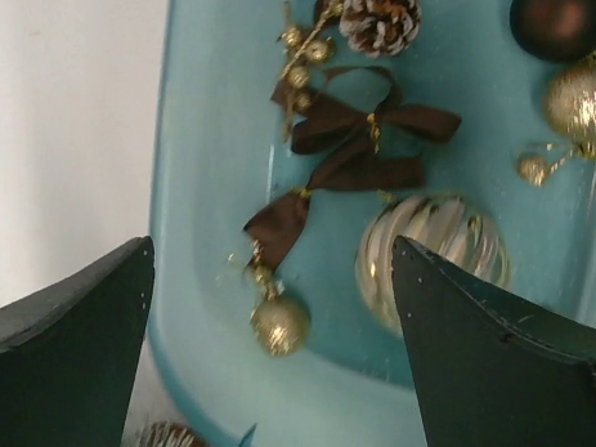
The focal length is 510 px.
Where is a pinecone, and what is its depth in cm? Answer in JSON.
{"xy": [379, 13], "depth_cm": 27.2}
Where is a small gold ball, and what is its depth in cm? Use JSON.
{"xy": [279, 322], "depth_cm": 32.9}
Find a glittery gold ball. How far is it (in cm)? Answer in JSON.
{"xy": [587, 101], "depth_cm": 23.4}
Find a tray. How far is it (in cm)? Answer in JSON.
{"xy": [213, 253], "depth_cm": 38.8}
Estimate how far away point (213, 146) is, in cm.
38.1
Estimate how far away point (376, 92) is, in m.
0.312
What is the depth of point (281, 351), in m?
0.327
